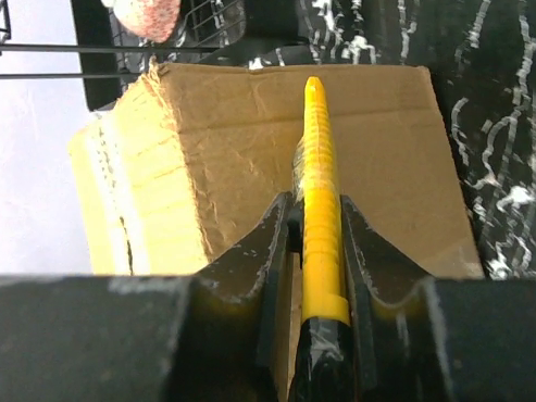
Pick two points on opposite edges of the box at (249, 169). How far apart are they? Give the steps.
Real size ≈ 22.2 cm
Edges: (74, 168), (454, 171)
Size in the image = √((454 − 74)² + (171 − 168)²) = 380 px
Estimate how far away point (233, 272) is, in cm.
8.0
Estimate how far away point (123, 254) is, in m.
0.20
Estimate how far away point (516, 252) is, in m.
0.24
